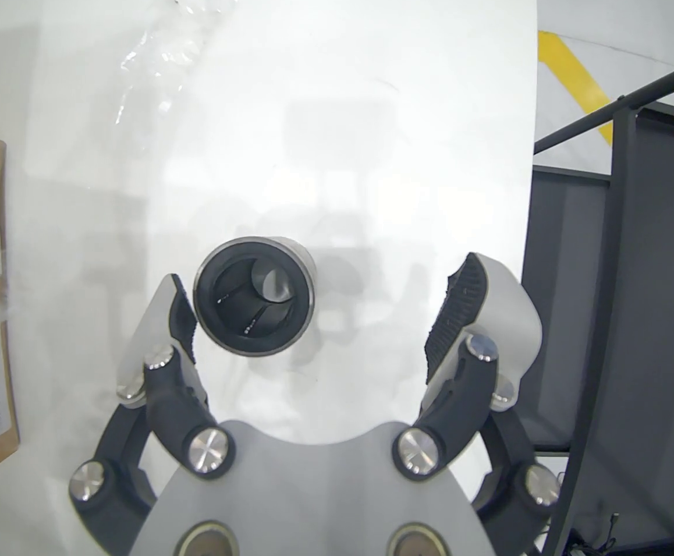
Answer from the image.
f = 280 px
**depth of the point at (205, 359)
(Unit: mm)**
189 mm

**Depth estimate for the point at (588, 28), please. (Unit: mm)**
738 mm

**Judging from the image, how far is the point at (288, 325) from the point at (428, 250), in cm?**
11.0 cm

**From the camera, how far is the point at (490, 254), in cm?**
18.3 cm

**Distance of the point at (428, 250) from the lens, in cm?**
18.2 cm

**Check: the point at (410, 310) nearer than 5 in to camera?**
No

